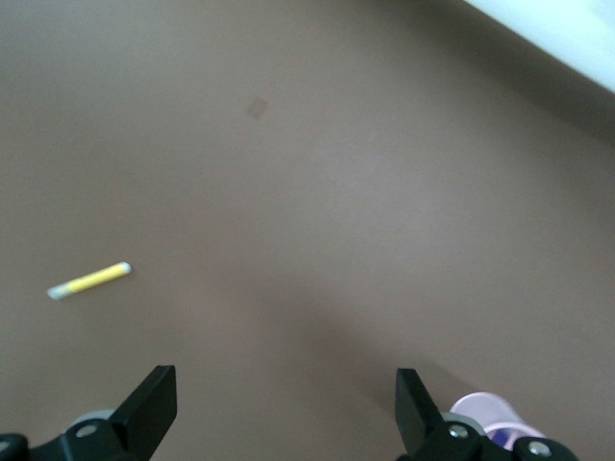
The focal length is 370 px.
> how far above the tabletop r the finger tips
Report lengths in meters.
0.336
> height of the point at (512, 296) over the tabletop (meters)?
0.000
